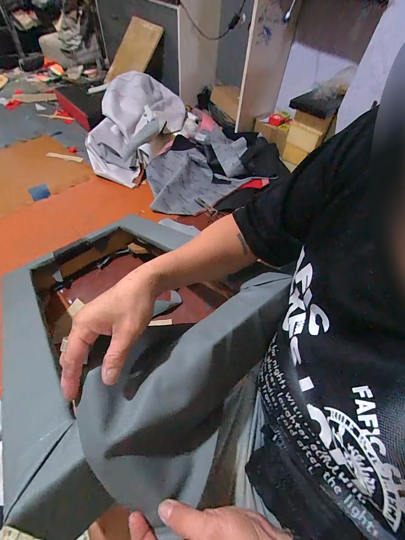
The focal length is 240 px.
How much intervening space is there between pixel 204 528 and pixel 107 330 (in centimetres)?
21.7

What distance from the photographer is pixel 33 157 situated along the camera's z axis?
1.114 meters

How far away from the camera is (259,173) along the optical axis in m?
1.296

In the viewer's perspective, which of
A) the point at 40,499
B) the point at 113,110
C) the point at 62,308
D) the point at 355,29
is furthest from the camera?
the point at 113,110

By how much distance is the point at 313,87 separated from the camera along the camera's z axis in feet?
3.350

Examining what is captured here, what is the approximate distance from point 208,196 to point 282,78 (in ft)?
2.729

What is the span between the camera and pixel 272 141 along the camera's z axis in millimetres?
1261

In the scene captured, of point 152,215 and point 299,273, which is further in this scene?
point 152,215

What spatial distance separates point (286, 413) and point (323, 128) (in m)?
1.097

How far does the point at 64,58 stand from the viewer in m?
1.614

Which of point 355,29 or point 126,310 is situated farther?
point 355,29

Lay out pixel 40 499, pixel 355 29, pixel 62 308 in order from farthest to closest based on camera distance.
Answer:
pixel 355 29, pixel 62 308, pixel 40 499

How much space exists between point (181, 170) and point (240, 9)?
857 mm

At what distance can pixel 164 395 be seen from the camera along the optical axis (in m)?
0.292

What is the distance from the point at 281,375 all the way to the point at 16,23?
7.772 ft

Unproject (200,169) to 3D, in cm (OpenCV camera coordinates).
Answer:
(-0.9, -47.0, 115.0)

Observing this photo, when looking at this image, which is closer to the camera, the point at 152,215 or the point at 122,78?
the point at 152,215

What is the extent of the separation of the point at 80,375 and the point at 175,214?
825 millimetres

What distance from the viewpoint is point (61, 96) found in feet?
4.393

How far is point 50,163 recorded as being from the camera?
44.64 inches

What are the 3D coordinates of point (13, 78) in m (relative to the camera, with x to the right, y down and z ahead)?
(-1.204, -1.216, 1.558)

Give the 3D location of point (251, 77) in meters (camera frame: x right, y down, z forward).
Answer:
(0.235, -0.916, 1.162)

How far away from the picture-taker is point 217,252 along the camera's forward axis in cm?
36.3
